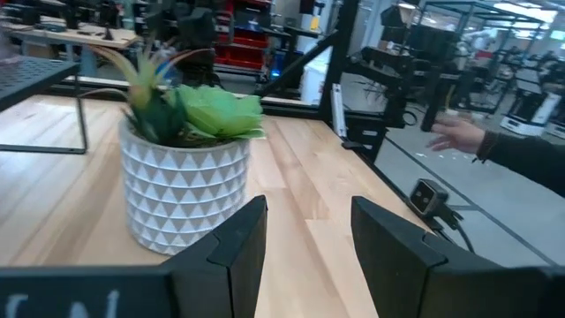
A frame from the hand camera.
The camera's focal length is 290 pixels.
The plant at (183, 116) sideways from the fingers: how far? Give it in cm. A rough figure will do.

left: 10

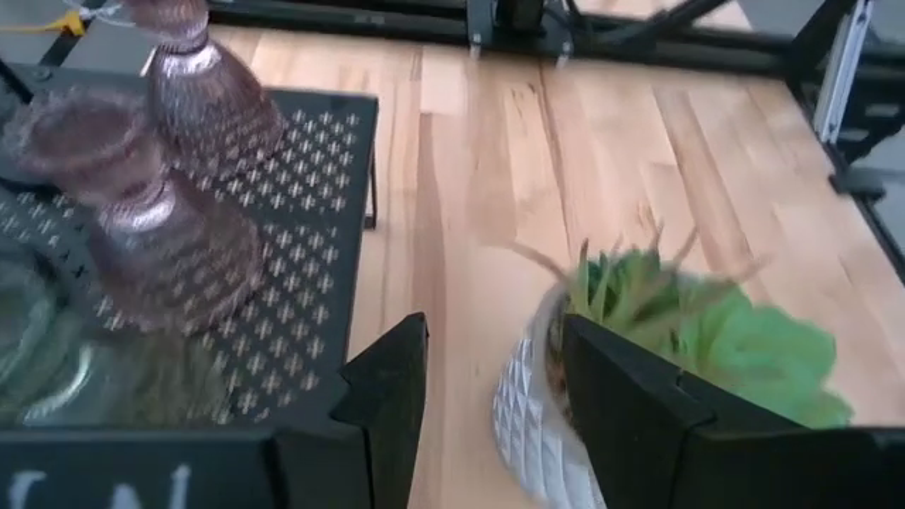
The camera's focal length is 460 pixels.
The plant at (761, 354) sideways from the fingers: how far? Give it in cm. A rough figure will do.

right: 13

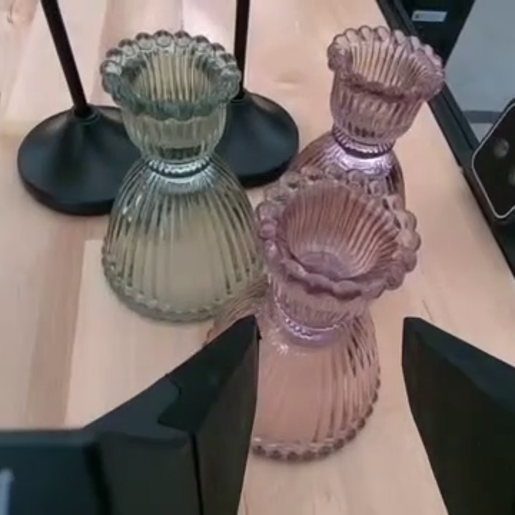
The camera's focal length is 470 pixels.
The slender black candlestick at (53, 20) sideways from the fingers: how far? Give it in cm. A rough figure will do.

left: 10

